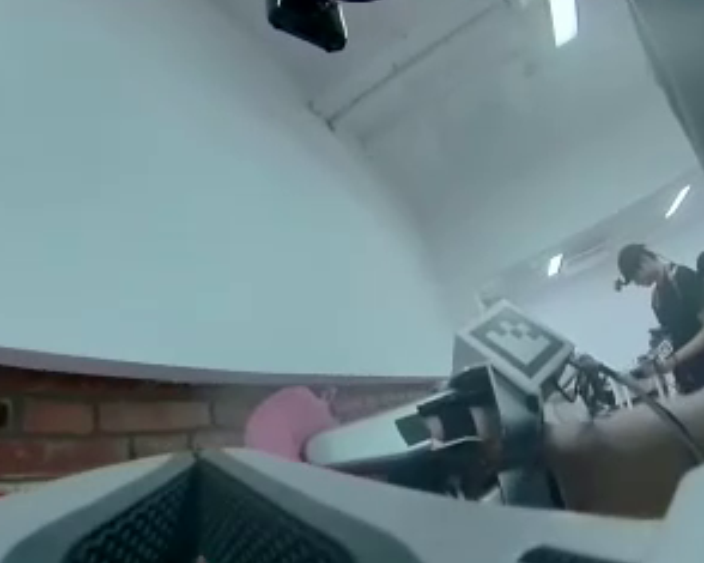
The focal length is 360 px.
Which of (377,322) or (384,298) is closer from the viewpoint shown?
(377,322)

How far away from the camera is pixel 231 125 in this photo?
2.741 feet

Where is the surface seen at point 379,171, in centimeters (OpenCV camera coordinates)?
(19.2, -68.2, 232.6)

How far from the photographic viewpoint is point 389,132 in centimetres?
226.2

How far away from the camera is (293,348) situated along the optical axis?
2.310 feet

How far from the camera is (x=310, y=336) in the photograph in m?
0.78

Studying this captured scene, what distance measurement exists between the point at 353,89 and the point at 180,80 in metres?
1.30

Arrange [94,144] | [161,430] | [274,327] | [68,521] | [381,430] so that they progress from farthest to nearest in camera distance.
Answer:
[274,327] → [161,430] → [94,144] → [381,430] → [68,521]

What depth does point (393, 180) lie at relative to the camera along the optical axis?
261.0 cm

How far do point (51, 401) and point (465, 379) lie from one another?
48.6cm

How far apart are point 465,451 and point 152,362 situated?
0.36m

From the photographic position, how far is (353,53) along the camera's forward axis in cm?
175.8

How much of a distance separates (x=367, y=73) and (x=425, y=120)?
616 mm

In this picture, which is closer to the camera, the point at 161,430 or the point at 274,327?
the point at 161,430

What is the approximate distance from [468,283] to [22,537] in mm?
2784

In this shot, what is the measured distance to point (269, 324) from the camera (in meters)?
0.66

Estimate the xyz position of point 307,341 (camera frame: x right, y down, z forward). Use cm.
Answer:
(-8.8, 12.5, 76.4)

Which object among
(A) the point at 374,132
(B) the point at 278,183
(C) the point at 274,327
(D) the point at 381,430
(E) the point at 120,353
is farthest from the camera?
(A) the point at 374,132

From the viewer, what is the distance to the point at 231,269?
615 millimetres

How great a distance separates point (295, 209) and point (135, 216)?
555 millimetres

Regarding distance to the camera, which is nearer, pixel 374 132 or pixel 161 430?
pixel 161 430

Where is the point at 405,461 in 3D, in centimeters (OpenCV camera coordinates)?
(3.6, 10.3, 21.2)

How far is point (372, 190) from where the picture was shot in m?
1.90
